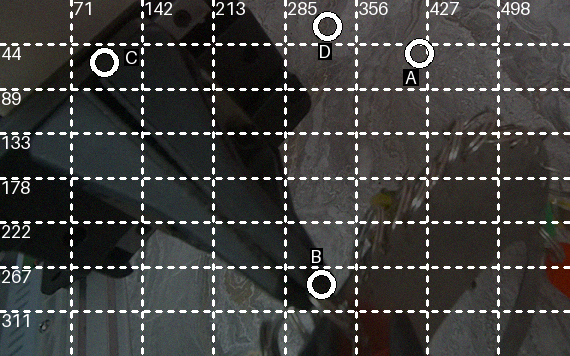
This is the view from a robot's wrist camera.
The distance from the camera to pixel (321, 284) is 87 mm.
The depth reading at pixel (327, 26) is 422 mm.
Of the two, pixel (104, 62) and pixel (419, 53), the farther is pixel (419, 53).
